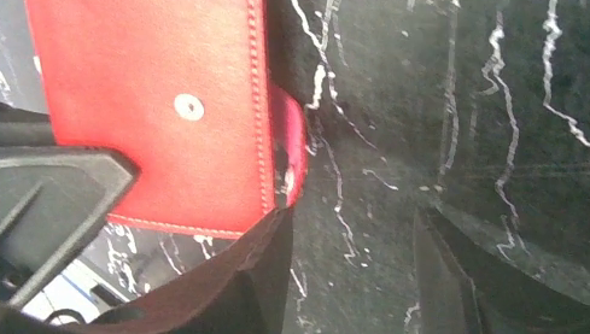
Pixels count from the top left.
Is pixel (292, 182) farther from the camera than pixel (327, 29), or is it the other way around? Tell me briefly.
Probably pixel (292, 182).
Checking: how far is pixel (432, 80) from my camera right now? Report lengths in centimetres. Answer in a sentence.
The camera is 13.5 cm from pixel (432, 80).
please estimate depth for pixel (484, 4)
Report lengths in centimetres. Tell me briefly.
Looks like 11.4 cm.
How much more remote from the camera is pixel (314, 271) than pixel (325, 186)? Report lengths in centimetres. Tell me briefly.
Close to 3.9 cm.
Based on this photo, what's the distance between pixel (314, 271) and pixel (325, 186)? Report lengths in centimetres. Tell me briefly.
Roughly 5.5 cm.
Estimate the camera's range to pixel (357, 238). Report lengths in centimetres. Tell me briefly.
19.5 cm from the camera.
